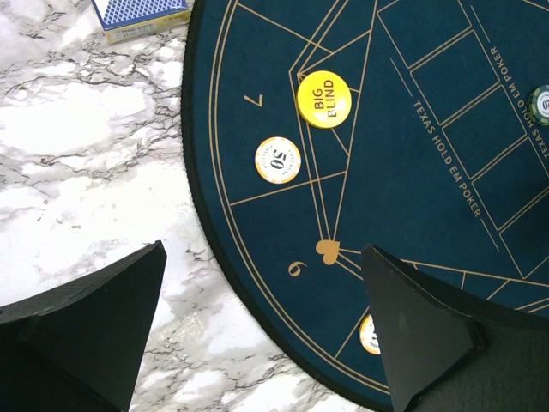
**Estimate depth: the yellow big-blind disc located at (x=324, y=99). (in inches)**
11.7

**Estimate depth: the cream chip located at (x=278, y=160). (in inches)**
11.4

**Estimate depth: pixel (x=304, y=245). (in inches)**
11.7

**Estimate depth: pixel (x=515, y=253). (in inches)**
13.8

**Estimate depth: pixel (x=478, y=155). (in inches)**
13.3

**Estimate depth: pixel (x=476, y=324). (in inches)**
2.6

